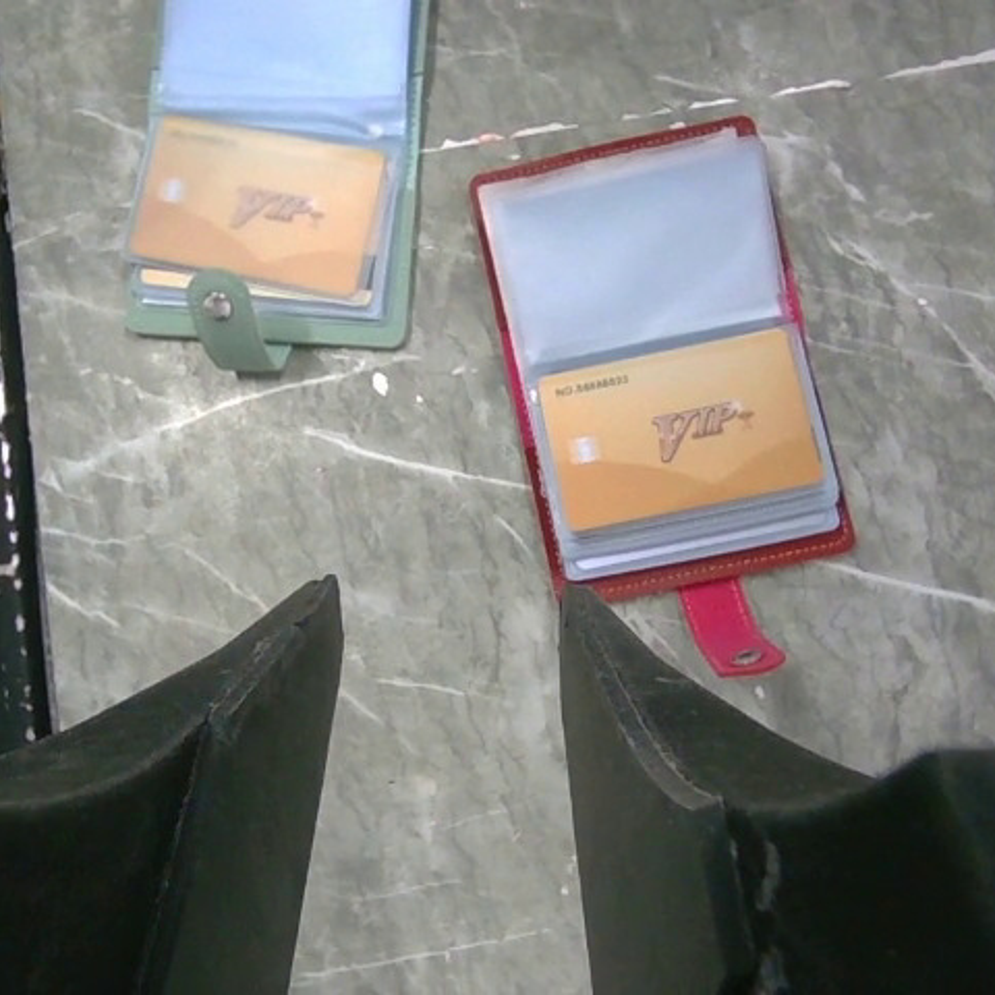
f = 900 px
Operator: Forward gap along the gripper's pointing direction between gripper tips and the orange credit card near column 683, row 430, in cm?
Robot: I'd say 12.8 centimeters.
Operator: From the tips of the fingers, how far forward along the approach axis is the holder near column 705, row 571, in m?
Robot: The holder near column 705, row 571: 0.096 meters.
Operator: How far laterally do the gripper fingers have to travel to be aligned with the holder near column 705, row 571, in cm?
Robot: Close to 8.3 centimeters to the right.
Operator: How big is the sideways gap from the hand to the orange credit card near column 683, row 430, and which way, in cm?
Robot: 7.3 centimeters to the right, approximately.
